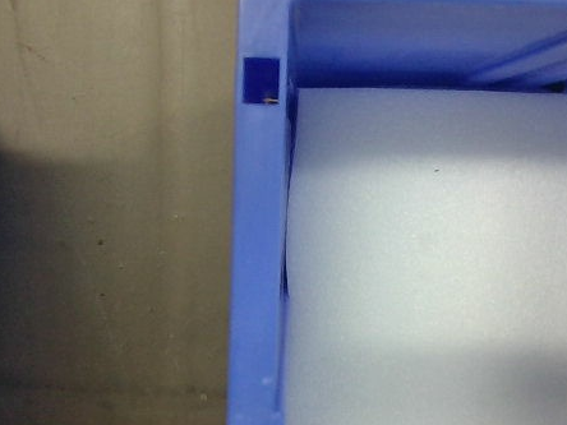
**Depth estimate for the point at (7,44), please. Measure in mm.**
Roughly 267 mm

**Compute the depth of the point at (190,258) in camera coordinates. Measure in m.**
Roughly 0.276 m

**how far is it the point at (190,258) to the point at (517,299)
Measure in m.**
Roughly 0.151 m

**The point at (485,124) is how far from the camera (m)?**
Roughly 0.262 m

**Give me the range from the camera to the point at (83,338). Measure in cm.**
Roughly 28.2 cm

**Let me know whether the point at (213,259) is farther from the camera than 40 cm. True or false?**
False

